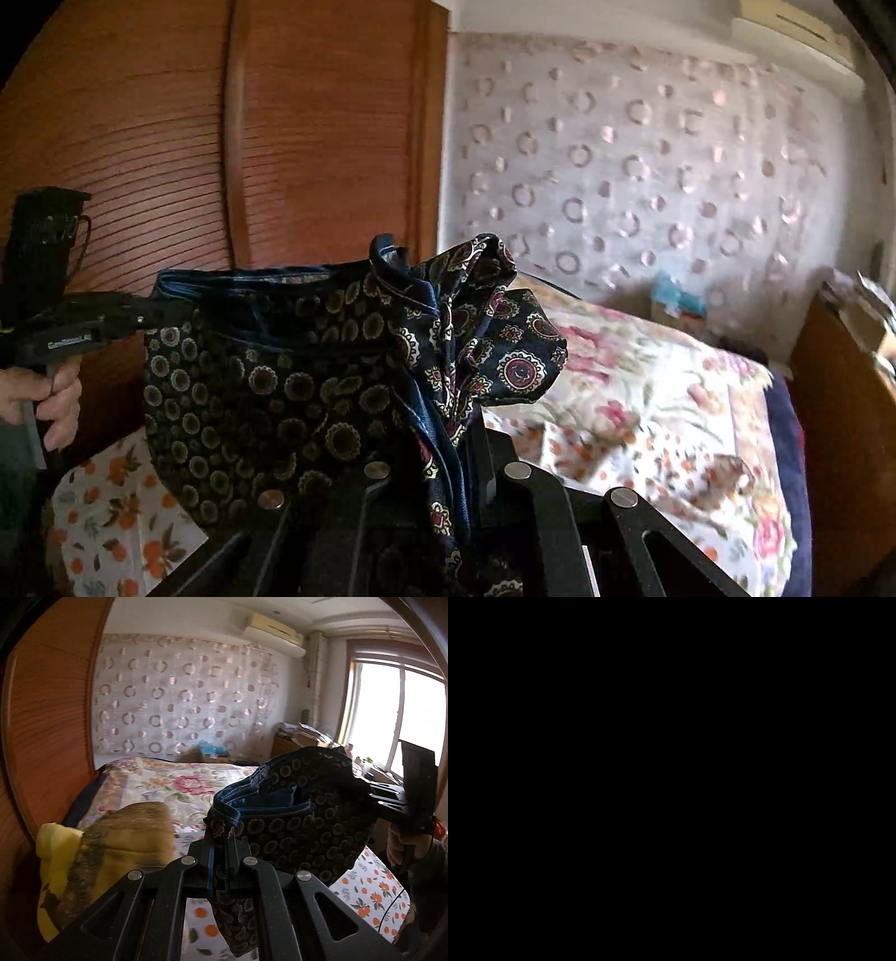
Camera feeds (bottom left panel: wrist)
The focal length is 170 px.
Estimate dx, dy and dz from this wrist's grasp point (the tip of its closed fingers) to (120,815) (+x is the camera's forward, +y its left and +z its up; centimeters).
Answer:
(16.7, 19.2, -2.3)

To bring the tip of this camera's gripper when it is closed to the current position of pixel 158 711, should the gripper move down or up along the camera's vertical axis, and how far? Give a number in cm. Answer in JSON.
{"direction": "up", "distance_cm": 83.7}

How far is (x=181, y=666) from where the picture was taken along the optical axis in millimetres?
1477

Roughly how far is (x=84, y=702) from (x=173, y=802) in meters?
0.779

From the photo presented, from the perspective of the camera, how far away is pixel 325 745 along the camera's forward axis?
5.210 feet

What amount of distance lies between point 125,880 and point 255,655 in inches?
87.84

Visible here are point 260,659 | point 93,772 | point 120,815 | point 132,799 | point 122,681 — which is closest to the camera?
point 120,815

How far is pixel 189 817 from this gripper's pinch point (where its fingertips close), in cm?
65.7

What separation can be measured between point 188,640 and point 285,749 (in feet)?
5.599

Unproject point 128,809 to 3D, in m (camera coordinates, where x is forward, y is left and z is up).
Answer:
(0.326, 0.188, -0.048)

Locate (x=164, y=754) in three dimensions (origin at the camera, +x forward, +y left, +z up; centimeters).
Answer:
(188.3, 61.6, 36.0)

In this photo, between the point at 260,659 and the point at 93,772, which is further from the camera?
the point at 260,659

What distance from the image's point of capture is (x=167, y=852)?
0.778ft

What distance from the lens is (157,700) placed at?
1589 millimetres

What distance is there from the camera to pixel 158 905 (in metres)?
0.049

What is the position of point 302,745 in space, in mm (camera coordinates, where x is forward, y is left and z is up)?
(1732, -924, 445)

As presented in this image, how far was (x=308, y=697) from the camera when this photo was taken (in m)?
1.808

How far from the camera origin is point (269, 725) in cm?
203.7

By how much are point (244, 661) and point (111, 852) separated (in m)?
2.107

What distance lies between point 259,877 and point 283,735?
2238mm

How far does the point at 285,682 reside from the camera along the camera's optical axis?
1803 millimetres

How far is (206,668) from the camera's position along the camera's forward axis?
1.548 m

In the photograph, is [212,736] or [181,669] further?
[212,736]

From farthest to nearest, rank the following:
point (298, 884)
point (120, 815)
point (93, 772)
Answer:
point (93, 772) → point (120, 815) → point (298, 884)

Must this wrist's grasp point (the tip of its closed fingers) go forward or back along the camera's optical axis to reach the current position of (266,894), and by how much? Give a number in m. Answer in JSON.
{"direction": "back", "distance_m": 0.075}

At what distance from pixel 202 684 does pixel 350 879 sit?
1949 mm
